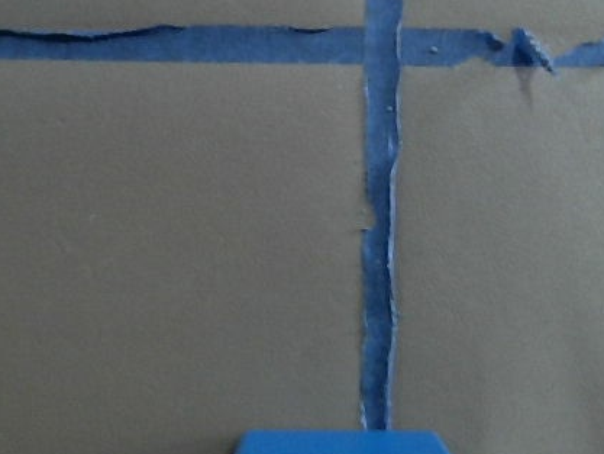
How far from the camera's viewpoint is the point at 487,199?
0.175m

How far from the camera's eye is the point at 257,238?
174 mm

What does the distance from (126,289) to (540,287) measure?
4.22 inches

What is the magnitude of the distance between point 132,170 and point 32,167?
0.026 metres

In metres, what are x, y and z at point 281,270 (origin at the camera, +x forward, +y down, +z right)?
(0.174, 0.011, -0.005)

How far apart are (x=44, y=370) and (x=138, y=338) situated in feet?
0.084

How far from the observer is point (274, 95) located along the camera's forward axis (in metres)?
0.174

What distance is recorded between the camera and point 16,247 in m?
0.173

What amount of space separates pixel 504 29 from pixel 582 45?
2.1cm

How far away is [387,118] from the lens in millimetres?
174

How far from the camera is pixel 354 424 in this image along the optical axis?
17.5cm

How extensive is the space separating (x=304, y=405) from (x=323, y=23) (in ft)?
0.325

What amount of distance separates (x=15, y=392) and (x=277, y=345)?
69mm

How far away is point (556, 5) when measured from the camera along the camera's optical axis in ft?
0.572

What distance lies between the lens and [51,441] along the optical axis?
0.570 ft

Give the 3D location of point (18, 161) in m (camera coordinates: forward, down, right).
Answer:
(0.173, -0.017, -0.074)

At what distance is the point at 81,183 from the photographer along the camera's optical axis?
0.569 ft

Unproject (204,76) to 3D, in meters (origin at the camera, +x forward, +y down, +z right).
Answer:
(0.174, -0.040, -0.025)
